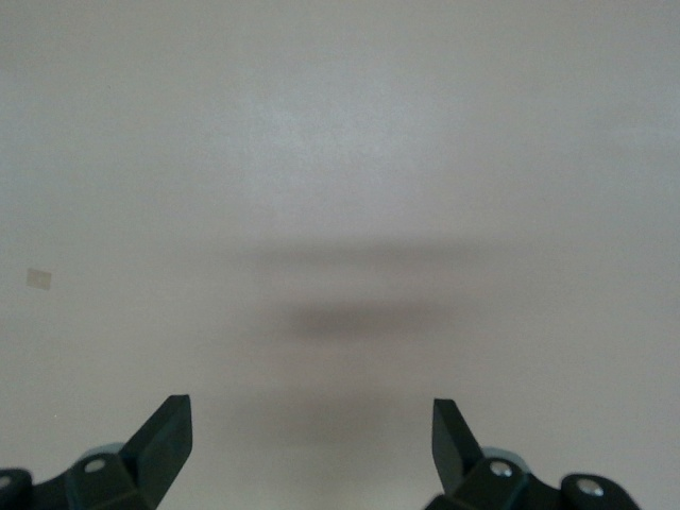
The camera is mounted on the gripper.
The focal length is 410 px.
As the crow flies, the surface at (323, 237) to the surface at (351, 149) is 0.114 metres.
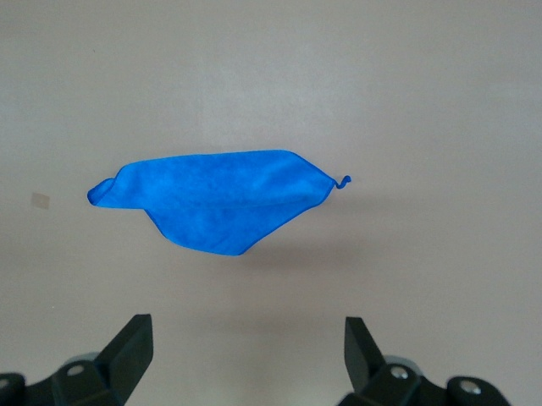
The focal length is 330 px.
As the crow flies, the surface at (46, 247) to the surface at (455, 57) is 0.735 metres.
